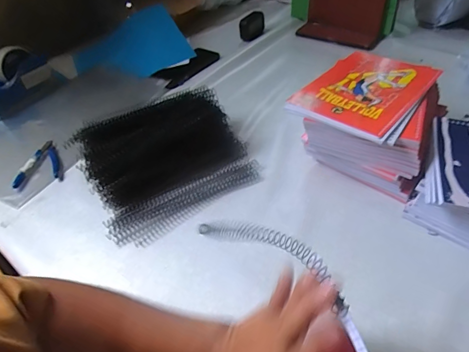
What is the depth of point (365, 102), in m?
0.505
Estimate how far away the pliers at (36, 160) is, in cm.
60.7
